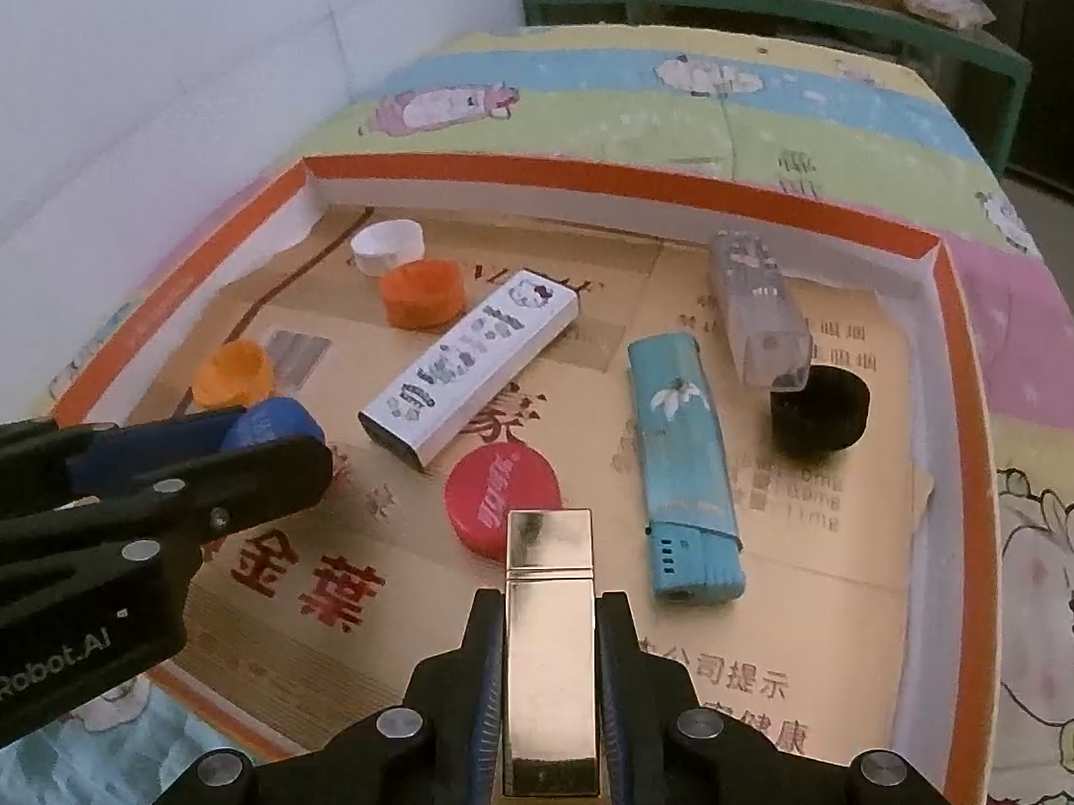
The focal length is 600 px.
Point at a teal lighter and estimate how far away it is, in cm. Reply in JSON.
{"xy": [683, 458], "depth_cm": 15.2}
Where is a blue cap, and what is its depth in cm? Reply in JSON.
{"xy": [276, 416], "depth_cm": 14.9}
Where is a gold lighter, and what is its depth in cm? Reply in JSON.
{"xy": [550, 643], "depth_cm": 11.1}
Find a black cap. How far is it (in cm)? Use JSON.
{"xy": [819, 406], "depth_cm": 15.7}
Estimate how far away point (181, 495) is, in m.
0.10
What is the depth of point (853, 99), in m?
0.36
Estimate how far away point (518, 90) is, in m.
0.38
